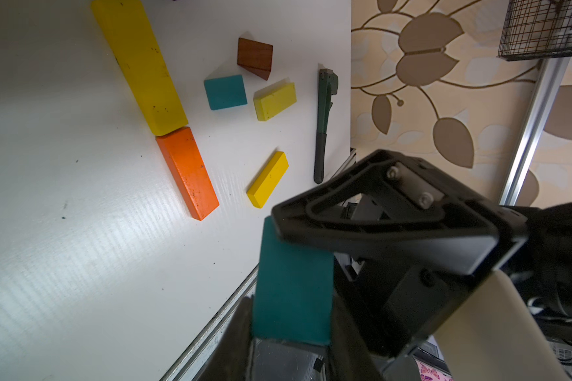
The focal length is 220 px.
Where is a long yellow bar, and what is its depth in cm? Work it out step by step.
Pixel: (119, 14)
Edges: (122, 70), (161, 53)
Span in the image = sqrt((161 - 122)^2 + (70 - 53)^2) = 43 px
Real span: about 3.1 cm
Depth = focal length * real span / span in the image = 220 * 3.1 / 43 = 15.9 cm
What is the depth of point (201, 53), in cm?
22.5
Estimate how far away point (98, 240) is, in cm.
17.4
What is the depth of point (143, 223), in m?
0.201
